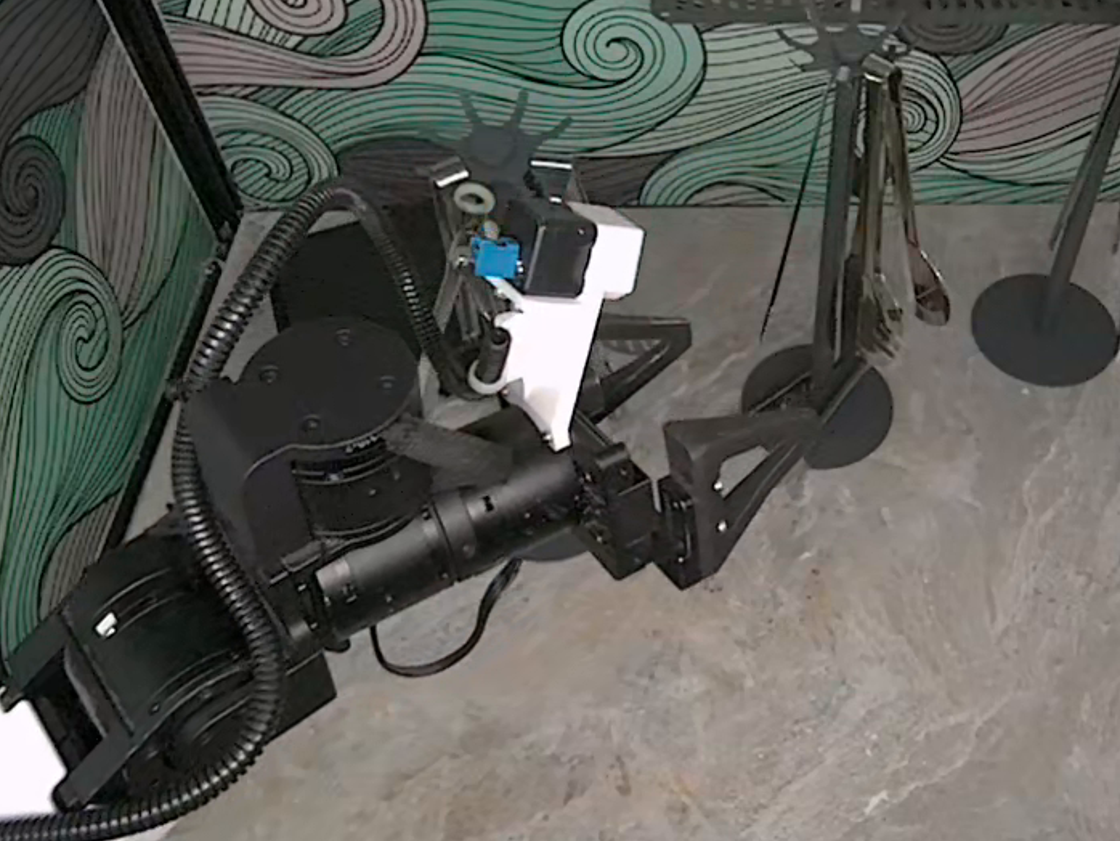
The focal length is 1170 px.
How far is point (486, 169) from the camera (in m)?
0.705
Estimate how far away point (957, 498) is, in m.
1.018
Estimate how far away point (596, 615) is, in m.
0.950
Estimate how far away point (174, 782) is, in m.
0.395
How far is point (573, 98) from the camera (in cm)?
117.4
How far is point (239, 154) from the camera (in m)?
1.230
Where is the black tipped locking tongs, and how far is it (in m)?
(881, 93), 0.750 m
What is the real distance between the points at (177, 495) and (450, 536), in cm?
9.6
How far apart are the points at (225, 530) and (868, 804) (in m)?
0.596
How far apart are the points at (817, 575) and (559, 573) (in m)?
0.215
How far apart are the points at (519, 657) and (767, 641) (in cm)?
20.0
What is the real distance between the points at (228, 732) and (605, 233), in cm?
21.5
